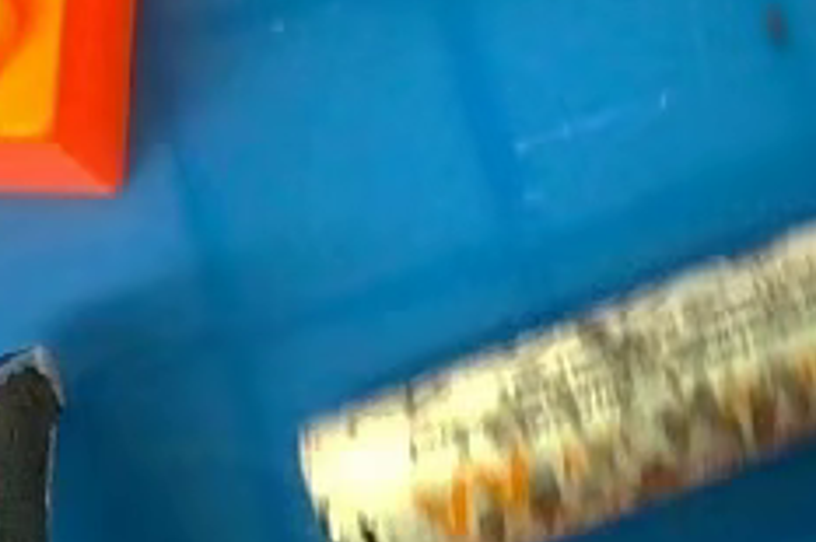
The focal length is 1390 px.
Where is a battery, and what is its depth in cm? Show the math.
Pixel: (635, 393)
Edges: (601, 306), (674, 495)
Size in the image = sqrt((674 - 601)^2 + (495 - 306)^2) = 203 px
Actual size: about 1.4 cm
Depth = focal length * actual size / size in the image = 1390 * 1.4 / 203 = 9.6 cm
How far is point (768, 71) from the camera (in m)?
0.110
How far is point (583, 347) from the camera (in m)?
0.098
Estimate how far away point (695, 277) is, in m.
0.101
